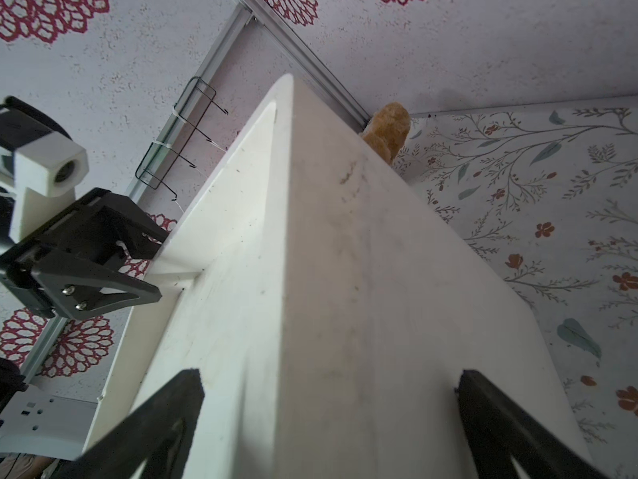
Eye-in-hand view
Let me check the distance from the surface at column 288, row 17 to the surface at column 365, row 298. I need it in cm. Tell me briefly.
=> About 68.9cm.
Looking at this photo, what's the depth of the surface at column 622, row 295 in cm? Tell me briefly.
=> 20.2cm.
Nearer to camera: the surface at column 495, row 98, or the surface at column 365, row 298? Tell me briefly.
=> That's the surface at column 365, row 298.
